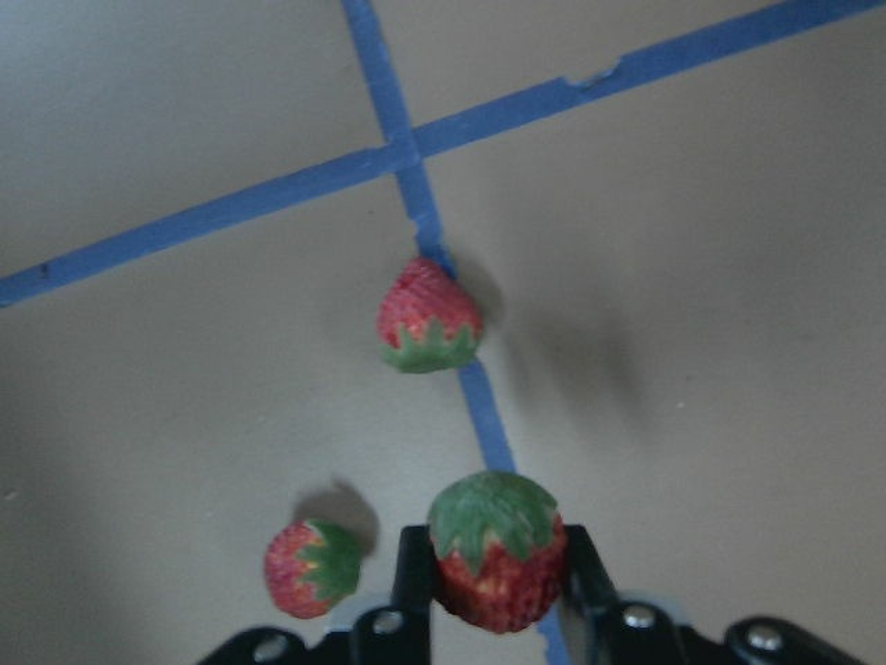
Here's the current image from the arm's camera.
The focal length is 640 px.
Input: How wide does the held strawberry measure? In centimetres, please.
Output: 2.9 cm or so.
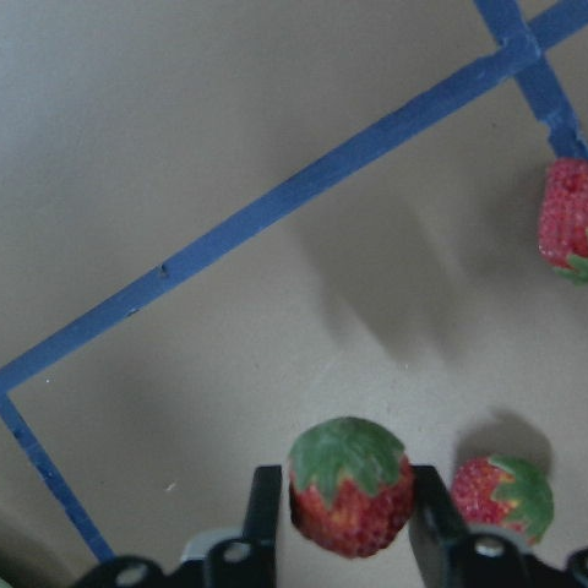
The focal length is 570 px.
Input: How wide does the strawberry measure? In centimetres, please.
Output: 3.1 cm or so.
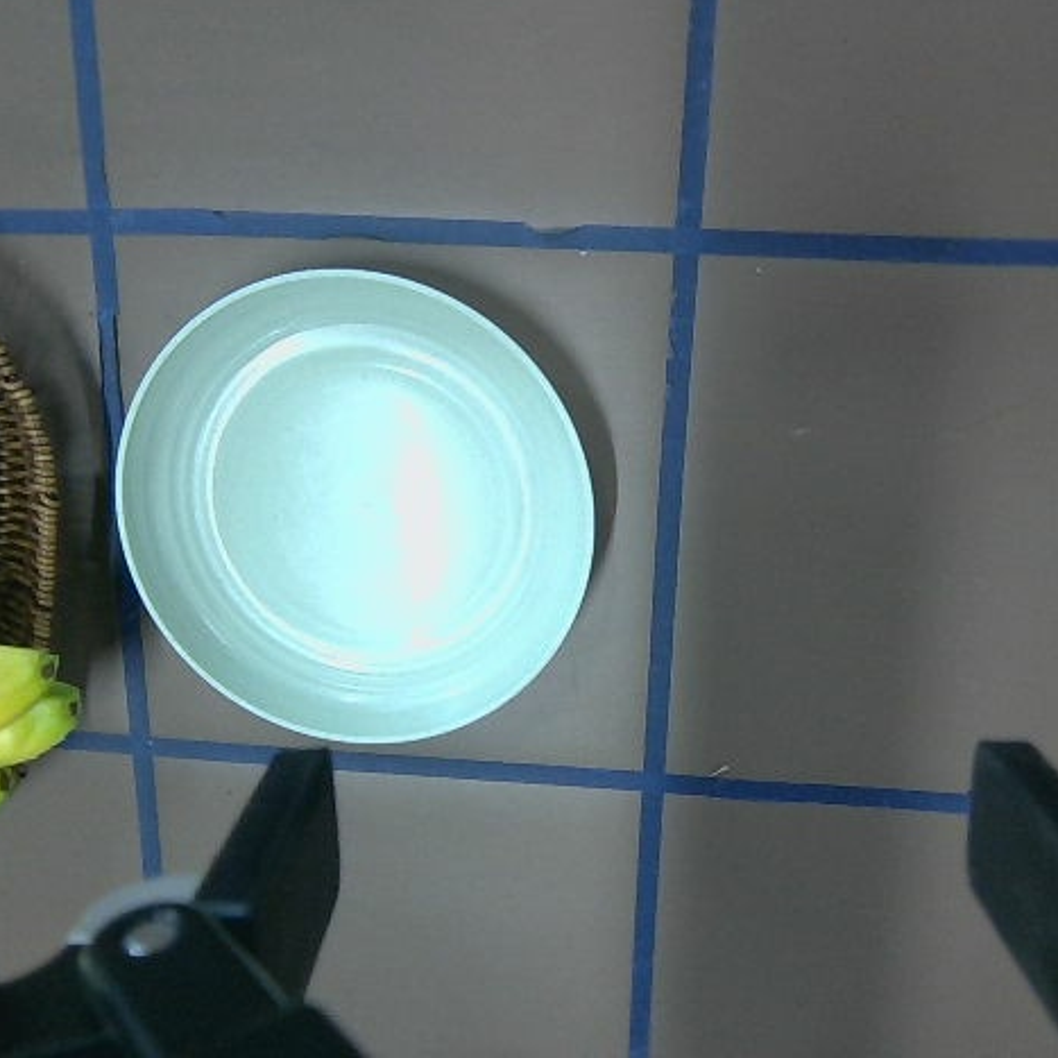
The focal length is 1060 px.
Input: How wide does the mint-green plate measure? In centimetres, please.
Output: 19.5 cm or so.
